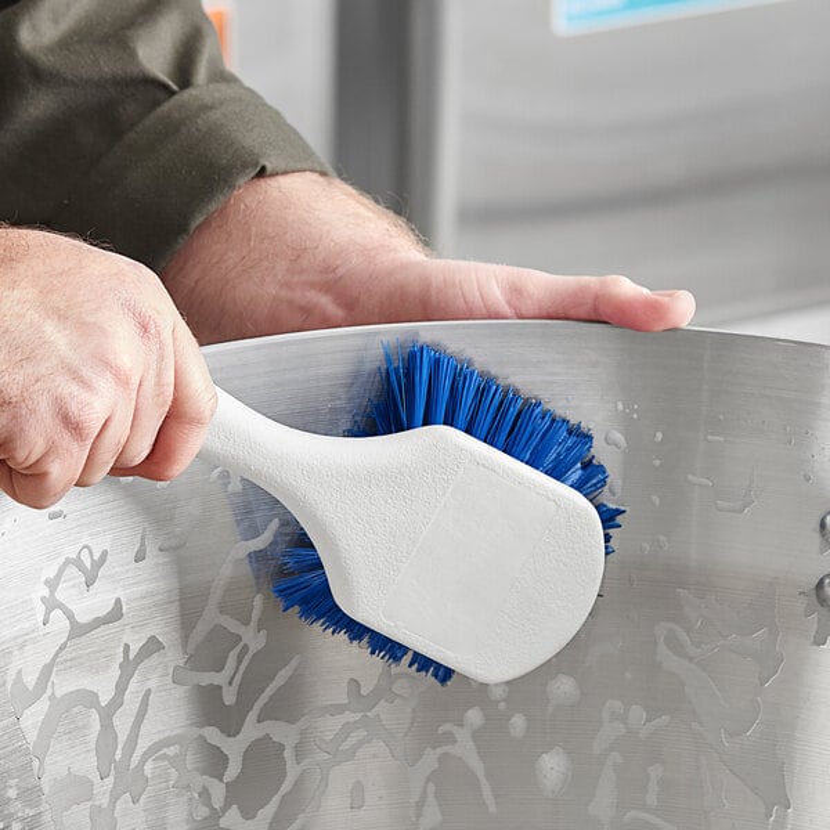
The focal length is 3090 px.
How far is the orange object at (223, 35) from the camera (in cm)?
142.2
